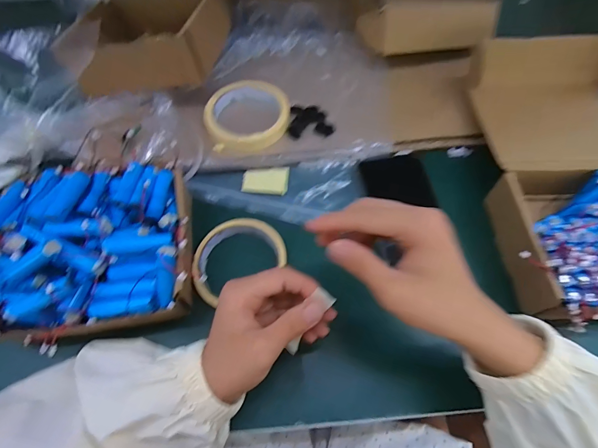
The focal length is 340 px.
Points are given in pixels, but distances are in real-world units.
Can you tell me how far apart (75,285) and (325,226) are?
201 mm

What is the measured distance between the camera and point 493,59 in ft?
1.239

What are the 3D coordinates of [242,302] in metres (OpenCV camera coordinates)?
(-0.040, 0.055, 0.238)

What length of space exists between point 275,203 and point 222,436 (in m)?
0.223

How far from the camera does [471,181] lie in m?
0.405

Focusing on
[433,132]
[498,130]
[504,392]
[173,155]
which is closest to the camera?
[504,392]

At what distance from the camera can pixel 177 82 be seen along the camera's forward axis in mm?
370

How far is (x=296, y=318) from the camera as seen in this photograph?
24.3cm

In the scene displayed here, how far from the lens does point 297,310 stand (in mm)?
246

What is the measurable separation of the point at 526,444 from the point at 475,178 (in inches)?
10.97

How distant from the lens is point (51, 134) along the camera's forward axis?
1.057 ft

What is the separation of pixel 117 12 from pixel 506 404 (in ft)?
1.990

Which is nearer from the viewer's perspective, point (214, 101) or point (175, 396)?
point (175, 396)

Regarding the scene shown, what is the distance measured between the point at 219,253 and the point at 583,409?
12.13 inches

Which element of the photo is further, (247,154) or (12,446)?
(247,154)

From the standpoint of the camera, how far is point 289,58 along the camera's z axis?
450mm

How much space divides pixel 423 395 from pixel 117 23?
1.947 feet

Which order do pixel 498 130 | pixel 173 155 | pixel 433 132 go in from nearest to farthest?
pixel 173 155 → pixel 498 130 → pixel 433 132

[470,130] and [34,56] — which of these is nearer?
[34,56]

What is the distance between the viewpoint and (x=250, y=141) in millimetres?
390

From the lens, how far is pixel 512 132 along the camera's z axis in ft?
1.217

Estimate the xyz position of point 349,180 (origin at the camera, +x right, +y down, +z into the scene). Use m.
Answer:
(0.059, -0.051, 0.391)

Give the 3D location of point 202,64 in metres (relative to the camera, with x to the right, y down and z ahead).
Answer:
(-0.106, -0.176, 0.372)
